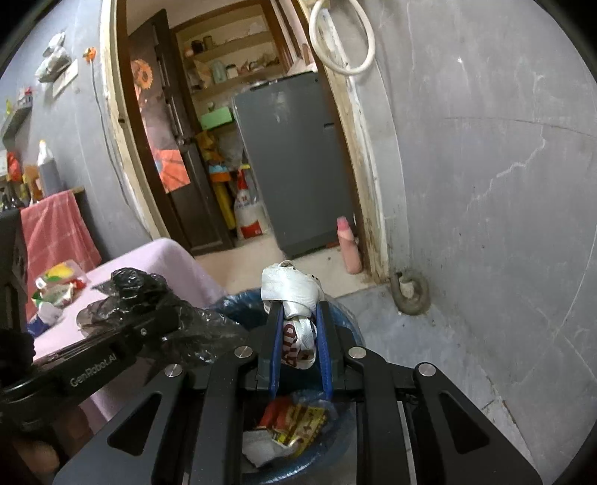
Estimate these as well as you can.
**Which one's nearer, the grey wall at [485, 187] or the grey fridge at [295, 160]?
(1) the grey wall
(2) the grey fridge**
(1) the grey wall

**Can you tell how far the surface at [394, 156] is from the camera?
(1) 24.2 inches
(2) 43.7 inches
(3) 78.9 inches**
(1) 24.2 inches

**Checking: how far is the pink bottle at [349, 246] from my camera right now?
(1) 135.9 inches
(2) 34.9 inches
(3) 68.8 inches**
(2) 34.9 inches

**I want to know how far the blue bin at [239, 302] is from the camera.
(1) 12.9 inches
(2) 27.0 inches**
(1) 12.9 inches

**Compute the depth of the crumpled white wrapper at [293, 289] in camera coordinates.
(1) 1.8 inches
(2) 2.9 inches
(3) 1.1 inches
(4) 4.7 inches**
(4) 4.7 inches

